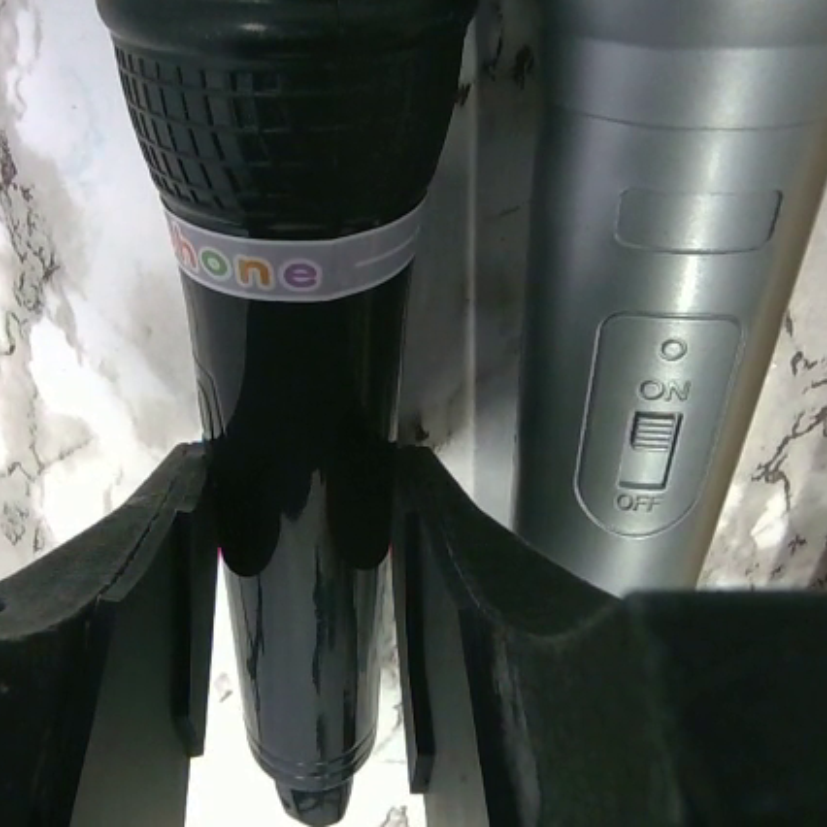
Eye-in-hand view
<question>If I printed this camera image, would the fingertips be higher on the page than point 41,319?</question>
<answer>no</answer>
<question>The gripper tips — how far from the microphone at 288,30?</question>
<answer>approx. 90 millimeters</answer>
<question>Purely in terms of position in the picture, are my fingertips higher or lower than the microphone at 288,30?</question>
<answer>lower</answer>
